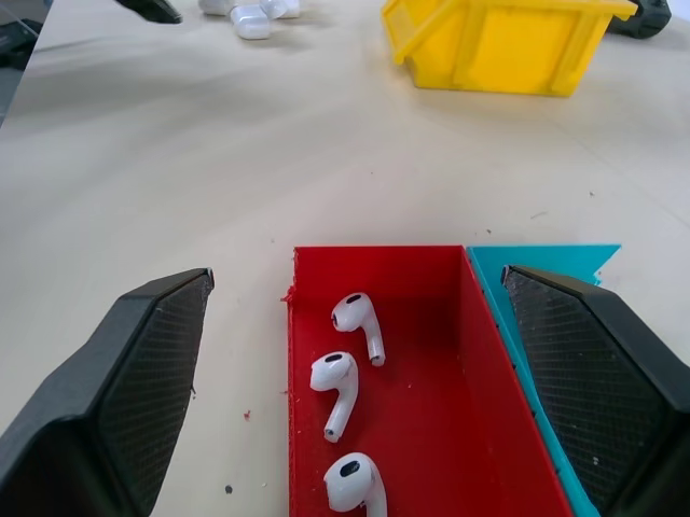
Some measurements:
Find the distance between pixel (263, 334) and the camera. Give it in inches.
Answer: around 7.5in
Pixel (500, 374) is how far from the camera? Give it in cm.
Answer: around 15.2cm
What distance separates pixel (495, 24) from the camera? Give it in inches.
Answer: around 13.0in
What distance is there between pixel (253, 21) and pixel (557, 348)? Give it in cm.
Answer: around 46.5cm
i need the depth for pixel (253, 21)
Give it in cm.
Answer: around 44.0cm
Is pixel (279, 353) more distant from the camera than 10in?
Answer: no
